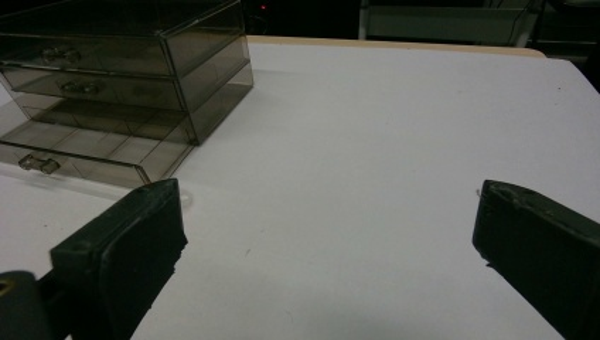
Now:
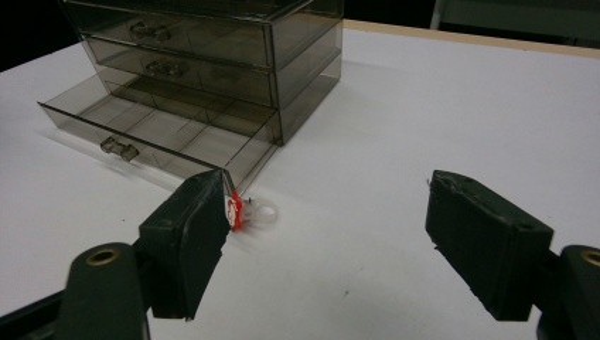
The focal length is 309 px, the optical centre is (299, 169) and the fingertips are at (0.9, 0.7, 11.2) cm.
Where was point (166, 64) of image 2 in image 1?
[82, 83]
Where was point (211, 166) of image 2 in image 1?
[126, 165]
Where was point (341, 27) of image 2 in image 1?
[246, 41]
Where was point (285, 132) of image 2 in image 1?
[199, 133]
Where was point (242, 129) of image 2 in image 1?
[161, 135]
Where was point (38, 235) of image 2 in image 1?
out of view
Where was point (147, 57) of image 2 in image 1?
[64, 79]
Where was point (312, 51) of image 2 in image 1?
[217, 62]
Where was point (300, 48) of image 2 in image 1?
[202, 59]
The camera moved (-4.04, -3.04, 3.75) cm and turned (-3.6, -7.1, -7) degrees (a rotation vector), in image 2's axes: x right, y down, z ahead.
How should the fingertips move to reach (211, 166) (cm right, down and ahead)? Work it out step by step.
Same point in image 1: (126, 165)
Lens distortion: small
With the camera's turn undone = (126, 165) rotated by (3.6, 7.1, 7) degrees = (175, 129)
Disparity in y = 129 - 166 = -37 px
Pixels from centre = 129 - 169 = -40 px
Depth = (focal length * move down - pixels from centre * move ahead) / disparity = (309 * (-3.04) - (-40) * 3.75) / (-37) = (-939.36 - (-150)) / (-37) = -789.36 / (-37) = 21.3 cm
Right of the camera = (x - centre x) * depth / focal length = (211 - 299) * 21.3 / 309 = -6.1 cm
Down from the camera = (y - centre y) * depth / focal length = (166 - 169) * 21.3 / 309 = -0.2 cm
Offset = (right, down, depth) - fingertips = (-6.1, -0.2, 21.3) - (0.9, 0.7, 11.2) = (-7.0, -0.9, 10.1) cm
Is that point where the fingertips would close? no
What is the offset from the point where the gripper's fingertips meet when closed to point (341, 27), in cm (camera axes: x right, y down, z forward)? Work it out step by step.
Same point in image 1: (246, 41)
Lens distortion: small
With the camera's turn undone = (246, 41) rotated by (3.6, 7.1, 7) degrees = (301, 16)
Disparity in x = 301 - 341 = -40 px
Pixels from centre = 301 - 299 = 2 px
Depth = (focal length * move right - pixels from centre * move ahead) / disparity = (309 * (-4.04) - 2 * 3.75) / (-40) = (-1248.36 - 7.5) / (-40) = -1255.86 / (-40) = 31.4 cm
Right of the camera = (x - centre x) * depth / focal length = (341 - 299) * 31.4 / 309 = 4.3 cm
Down from the camera = (y - centre y) * depth / focal length = (27 - 169) * 31.4 / 309 = -14.4 cm
Offset = (right, down, depth) - fingertips = (4.3, -14.4, 31.4) - (0.9, 0.7, 11.2) = (3.4, -15.1, 20.2) cm
Is that point where the fingertips would close? no
